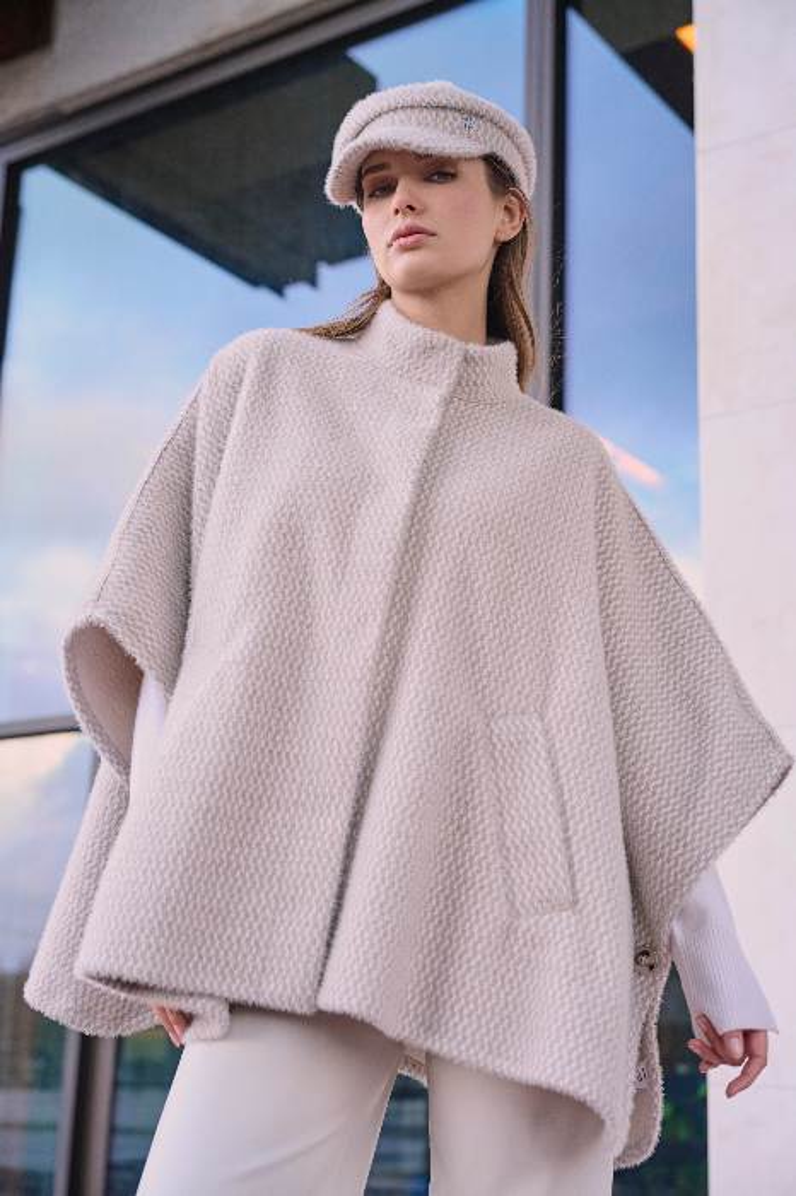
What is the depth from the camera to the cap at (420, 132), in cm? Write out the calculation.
Edges: (330, 157), (535, 150)
Actual size across the view ~ 20.5 cm
Size in the image = sqrt((535 - 330)**2 + (157 - 150)**2) = 205 px
Focal length ~ 1630 px
Distance = focal length * actual size / size in the image = 1630 * 20.5 / 205 = 163.0 cm
